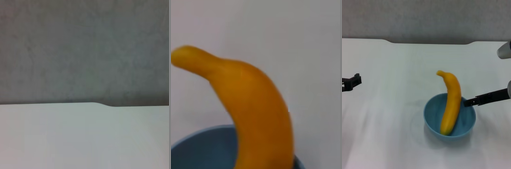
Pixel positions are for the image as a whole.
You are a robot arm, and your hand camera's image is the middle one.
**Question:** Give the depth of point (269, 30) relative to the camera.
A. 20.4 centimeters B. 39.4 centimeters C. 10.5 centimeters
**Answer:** B

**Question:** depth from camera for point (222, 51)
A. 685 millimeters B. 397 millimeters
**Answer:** B

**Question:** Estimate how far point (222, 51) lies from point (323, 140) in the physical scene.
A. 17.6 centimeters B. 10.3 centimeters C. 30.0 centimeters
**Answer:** A

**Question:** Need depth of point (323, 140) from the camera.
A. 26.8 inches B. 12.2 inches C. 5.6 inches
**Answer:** B

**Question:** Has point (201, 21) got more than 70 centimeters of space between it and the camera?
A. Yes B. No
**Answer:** B

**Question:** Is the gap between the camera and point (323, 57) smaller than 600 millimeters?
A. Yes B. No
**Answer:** A

